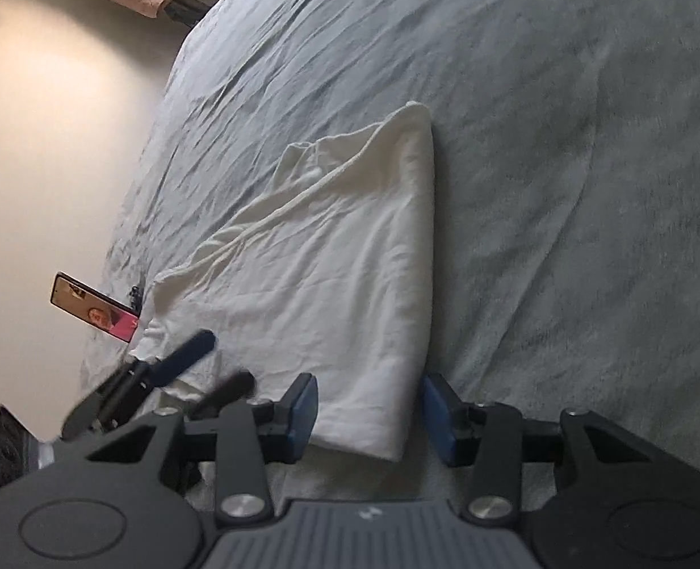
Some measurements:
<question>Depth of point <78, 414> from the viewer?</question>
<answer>Point <78, 414> sits 25.3 cm from the camera.</answer>
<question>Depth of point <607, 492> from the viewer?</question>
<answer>Point <607, 492> sits 5.2 cm from the camera.</answer>
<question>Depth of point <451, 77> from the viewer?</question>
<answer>Point <451, 77> sits 20.2 cm from the camera.</answer>
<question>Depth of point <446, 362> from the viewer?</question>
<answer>Point <446, 362> sits 15.4 cm from the camera.</answer>
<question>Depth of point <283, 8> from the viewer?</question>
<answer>Point <283, 8> sits 54.9 cm from the camera.</answer>
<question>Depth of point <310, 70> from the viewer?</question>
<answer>Point <310, 70> sits 36.4 cm from the camera.</answer>
